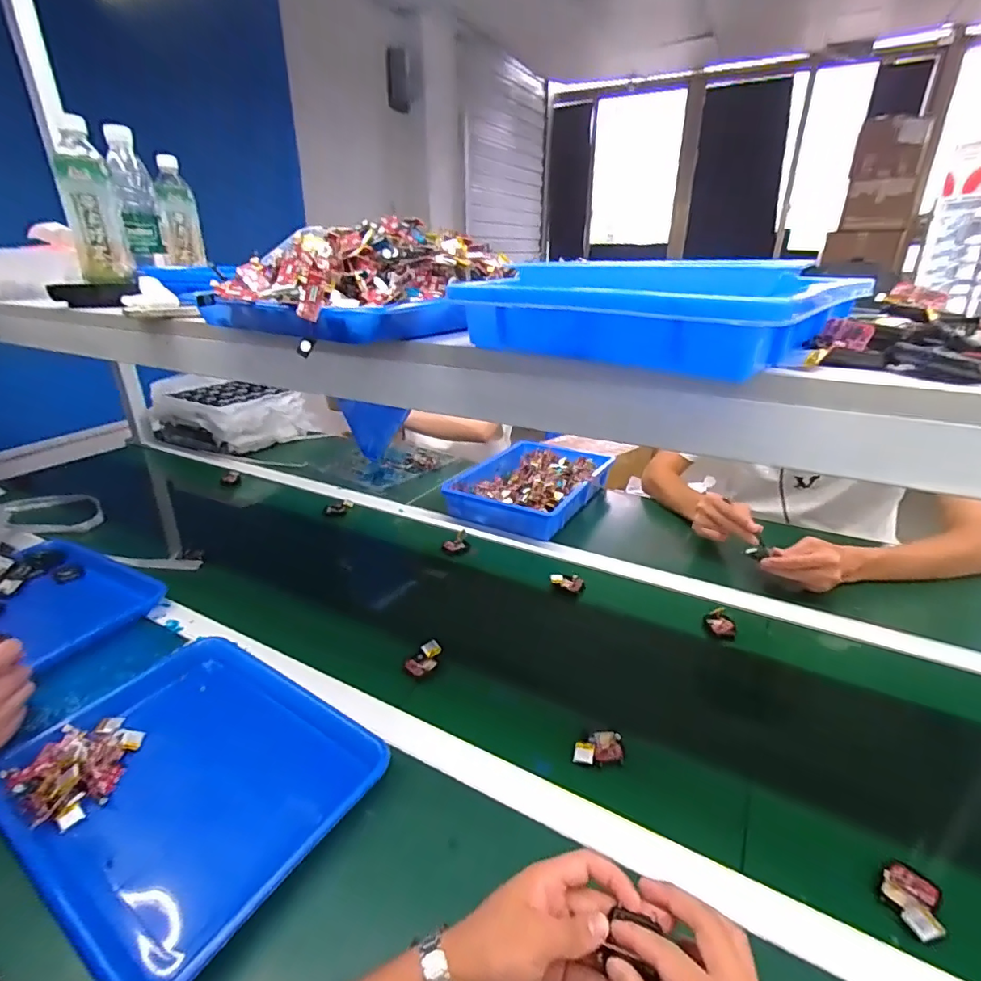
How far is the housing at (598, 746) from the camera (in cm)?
55.5
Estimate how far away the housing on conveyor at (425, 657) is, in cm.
67.6
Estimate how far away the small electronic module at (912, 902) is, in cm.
42.2
